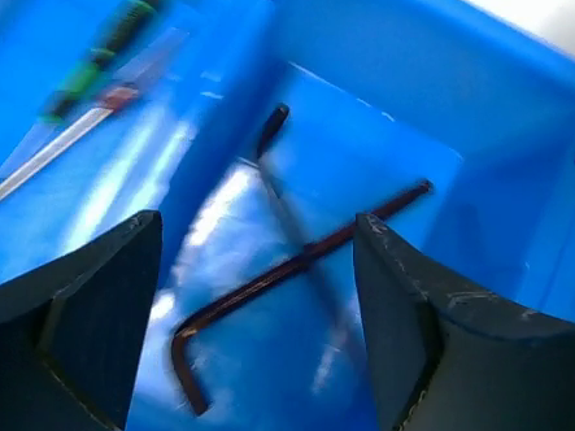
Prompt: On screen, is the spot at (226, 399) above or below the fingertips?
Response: The spot at (226, 399) appears below the fingertips in the picture.

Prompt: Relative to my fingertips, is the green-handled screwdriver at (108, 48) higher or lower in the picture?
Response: In the picture, the green-handled screwdriver at (108, 48) appears higher than the fingertips.

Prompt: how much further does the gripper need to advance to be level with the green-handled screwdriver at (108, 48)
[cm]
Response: The green-handled screwdriver at (108, 48): 15.0 cm.

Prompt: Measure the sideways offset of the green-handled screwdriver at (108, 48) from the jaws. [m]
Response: That's 0.088 m to the left.

